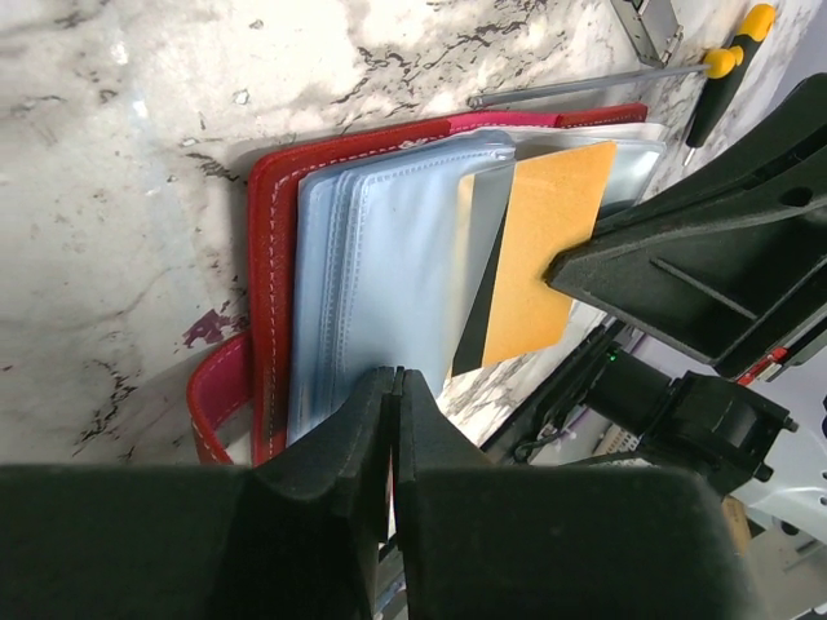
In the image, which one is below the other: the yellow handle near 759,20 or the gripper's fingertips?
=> the gripper's fingertips
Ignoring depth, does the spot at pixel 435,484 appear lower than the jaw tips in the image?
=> yes
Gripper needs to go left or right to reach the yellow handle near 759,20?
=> right
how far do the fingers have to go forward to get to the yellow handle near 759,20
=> approximately 0.215 m
